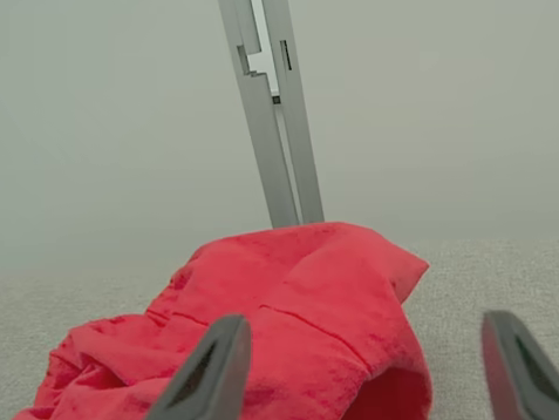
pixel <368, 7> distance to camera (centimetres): 69.0
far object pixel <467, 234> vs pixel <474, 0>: pixel <467, 234>
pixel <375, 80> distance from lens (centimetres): 71.8
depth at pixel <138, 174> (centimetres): 83.8
